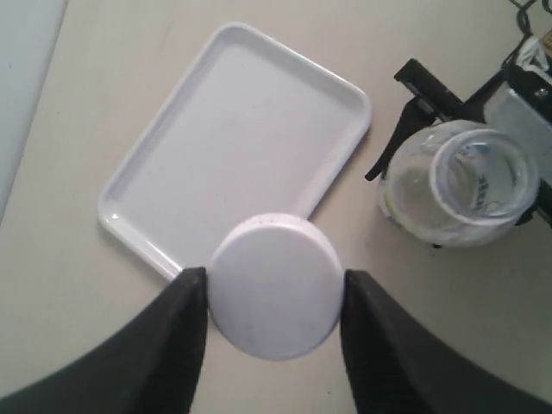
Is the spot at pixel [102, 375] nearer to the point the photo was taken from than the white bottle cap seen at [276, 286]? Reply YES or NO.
YES
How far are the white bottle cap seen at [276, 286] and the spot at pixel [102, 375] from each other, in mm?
49
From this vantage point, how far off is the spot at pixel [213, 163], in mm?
427
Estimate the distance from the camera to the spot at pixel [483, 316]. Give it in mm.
356
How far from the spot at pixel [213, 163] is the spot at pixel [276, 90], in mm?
97
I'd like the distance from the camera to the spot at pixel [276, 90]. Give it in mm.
426
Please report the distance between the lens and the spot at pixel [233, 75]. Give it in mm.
439
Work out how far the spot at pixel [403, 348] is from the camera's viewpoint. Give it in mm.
79
